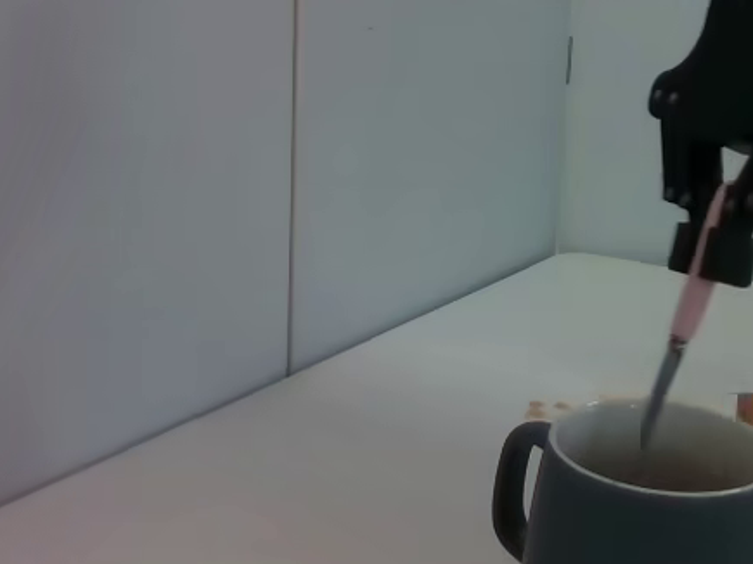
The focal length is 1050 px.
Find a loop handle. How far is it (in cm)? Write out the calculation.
Location: (514, 485)
Opposite edges: (502, 545), (529, 420)
Size in pixels = √((529 - 502)² + (545 - 420)²) = 128 px
Actual size ≈ 5.2 cm
Depth = focal length × actual size / size in pixels = 1050 × 5.2 / 128 = 42.7 cm
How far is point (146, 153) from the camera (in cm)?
52.4
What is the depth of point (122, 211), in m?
0.516
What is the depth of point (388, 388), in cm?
63.4
